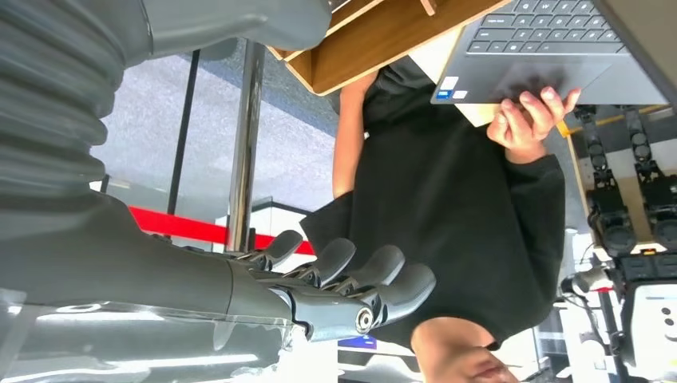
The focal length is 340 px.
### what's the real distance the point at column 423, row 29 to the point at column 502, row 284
Roughly 48.2 centimeters in a straight line.

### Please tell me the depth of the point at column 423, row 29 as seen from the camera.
Depth: 17.4 centimeters.

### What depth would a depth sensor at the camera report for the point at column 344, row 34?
Close to 20.8 centimeters.

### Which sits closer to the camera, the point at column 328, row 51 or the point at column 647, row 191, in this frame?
The point at column 328, row 51.

